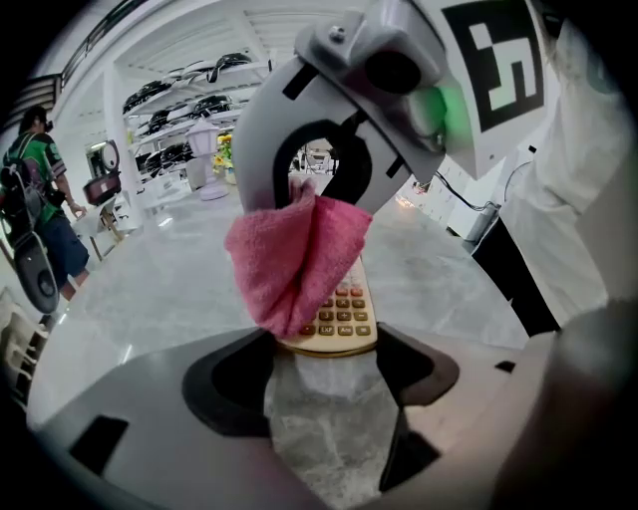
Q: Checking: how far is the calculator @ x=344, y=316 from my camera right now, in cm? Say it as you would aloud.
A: ten centimetres
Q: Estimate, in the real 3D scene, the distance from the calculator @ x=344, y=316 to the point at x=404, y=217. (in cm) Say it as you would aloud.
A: twenty-nine centimetres
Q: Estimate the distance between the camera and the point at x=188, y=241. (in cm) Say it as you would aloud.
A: eighteen centimetres
